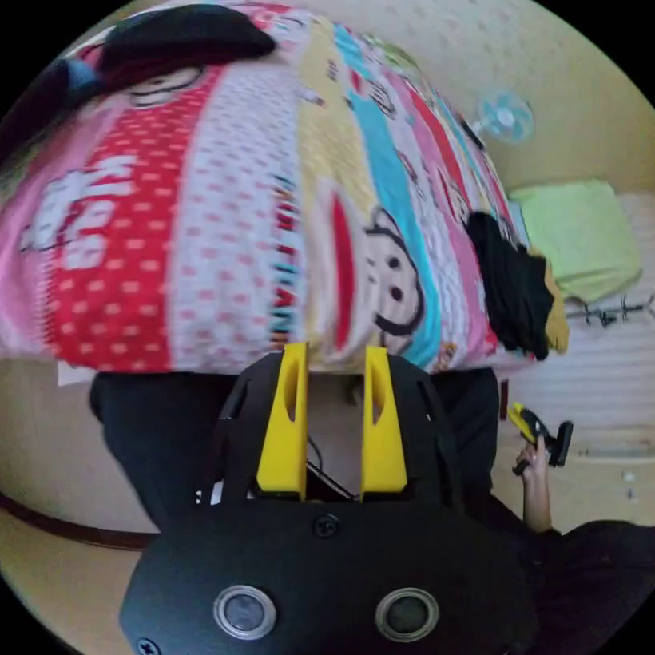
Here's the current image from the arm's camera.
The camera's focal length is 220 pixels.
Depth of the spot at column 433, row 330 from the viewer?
~31.4 cm
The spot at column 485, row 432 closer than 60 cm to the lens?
Yes
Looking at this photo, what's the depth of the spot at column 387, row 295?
~25.9 cm
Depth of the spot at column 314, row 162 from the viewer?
~23.0 cm
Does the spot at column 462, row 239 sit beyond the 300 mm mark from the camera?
Yes
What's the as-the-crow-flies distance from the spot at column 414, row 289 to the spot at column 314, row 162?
~20.5 cm
